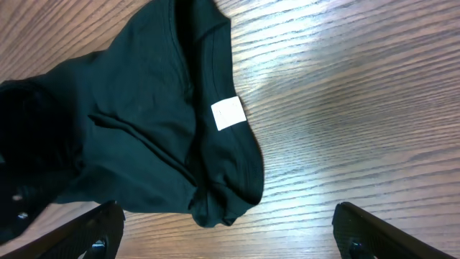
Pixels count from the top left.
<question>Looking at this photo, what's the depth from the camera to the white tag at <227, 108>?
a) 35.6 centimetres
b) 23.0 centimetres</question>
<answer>b</answer>
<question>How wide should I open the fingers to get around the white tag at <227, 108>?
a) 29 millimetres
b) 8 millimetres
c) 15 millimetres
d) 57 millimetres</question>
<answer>a</answer>
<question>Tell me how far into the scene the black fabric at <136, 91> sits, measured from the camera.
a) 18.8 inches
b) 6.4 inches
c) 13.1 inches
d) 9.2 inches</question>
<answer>d</answer>
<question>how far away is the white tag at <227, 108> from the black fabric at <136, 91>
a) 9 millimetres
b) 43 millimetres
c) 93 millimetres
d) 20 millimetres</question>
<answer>c</answer>
